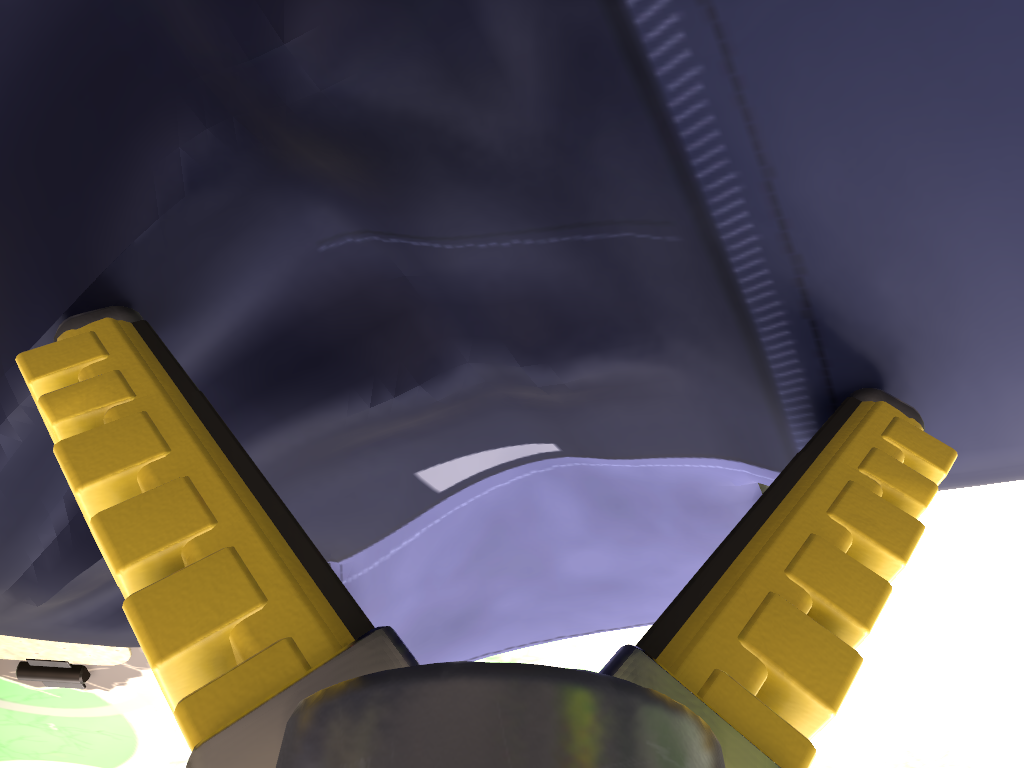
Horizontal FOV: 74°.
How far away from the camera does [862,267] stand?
10.5 centimetres

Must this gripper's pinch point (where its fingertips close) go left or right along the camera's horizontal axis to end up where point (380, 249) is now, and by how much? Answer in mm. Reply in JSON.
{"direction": "left", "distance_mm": 22}

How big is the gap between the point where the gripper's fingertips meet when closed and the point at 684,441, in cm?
4.7

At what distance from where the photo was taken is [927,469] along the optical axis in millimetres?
107

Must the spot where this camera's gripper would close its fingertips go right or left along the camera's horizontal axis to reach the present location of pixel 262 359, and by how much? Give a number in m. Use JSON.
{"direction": "left", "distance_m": 0.047}

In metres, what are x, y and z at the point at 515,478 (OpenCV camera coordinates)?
(0.001, 0.022, 0.161)

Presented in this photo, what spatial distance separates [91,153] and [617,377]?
91mm

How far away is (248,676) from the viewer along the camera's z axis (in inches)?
2.69

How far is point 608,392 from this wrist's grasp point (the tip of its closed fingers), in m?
0.022

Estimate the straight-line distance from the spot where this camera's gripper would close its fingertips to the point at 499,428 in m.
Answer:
0.027

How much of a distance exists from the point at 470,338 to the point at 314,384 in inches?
1.26

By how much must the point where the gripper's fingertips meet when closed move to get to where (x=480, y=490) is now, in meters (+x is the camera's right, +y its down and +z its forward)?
(-0.006, 0.025, 0.042)

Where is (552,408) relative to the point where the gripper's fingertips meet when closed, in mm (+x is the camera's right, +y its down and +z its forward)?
(10, 4, 17)

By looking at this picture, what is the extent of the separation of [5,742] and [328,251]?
30.0 centimetres

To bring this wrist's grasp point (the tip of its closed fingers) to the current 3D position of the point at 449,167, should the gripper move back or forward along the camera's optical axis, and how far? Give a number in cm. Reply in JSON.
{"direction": "back", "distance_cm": 2.7}

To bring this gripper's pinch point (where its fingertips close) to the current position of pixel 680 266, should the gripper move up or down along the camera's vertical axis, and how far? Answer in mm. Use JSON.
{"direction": "up", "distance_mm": 20}

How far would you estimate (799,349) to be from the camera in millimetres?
118

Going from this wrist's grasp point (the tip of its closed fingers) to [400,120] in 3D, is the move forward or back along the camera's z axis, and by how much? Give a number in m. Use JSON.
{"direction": "back", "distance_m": 0.037}

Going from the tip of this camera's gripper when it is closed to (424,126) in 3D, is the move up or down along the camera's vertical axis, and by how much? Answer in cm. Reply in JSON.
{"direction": "up", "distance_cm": 3.5}

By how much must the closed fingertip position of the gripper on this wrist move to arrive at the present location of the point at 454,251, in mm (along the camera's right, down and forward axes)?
(-8, -23, -10)
